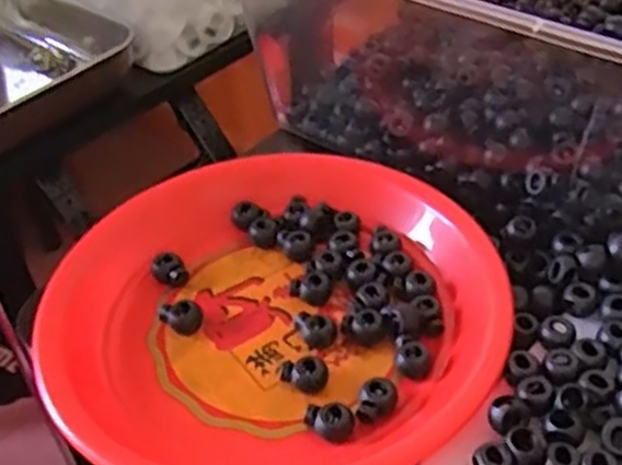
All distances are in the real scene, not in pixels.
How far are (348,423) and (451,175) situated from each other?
0.578 feet

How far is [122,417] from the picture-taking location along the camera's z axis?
37.8 cm

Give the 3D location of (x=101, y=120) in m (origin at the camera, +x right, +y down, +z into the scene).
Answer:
(-0.154, -0.082, 0.604)

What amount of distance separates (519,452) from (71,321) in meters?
0.227

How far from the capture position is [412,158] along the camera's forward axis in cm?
49.1

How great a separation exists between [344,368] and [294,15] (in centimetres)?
39.9

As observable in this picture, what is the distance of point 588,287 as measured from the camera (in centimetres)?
40.5

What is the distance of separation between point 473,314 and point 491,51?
0.201 metres

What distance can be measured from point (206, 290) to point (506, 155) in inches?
7.33

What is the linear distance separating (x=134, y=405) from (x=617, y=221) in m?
0.263

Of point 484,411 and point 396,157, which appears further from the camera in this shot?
point 396,157

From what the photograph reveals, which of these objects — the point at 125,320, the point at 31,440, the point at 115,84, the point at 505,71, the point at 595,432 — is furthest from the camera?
the point at 31,440

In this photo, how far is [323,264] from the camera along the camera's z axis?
44.1cm

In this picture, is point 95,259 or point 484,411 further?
point 95,259

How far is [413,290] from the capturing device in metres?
0.424

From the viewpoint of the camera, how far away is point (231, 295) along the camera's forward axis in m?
0.442

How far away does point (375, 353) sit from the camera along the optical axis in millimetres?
406

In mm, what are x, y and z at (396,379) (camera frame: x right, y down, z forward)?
(42, 72, 395)

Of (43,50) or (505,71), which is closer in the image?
(505,71)

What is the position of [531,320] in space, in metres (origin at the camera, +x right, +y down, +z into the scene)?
(0.111, 0.044, 0.404)

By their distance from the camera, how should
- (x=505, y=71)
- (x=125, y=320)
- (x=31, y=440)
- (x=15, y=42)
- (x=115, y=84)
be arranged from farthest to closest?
(x=31, y=440) → (x=15, y=42) → (x=115, y=84) → (x=505, y=71) → (x=125, y=320)

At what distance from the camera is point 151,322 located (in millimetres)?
432

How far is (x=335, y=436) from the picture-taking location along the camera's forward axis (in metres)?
0.368
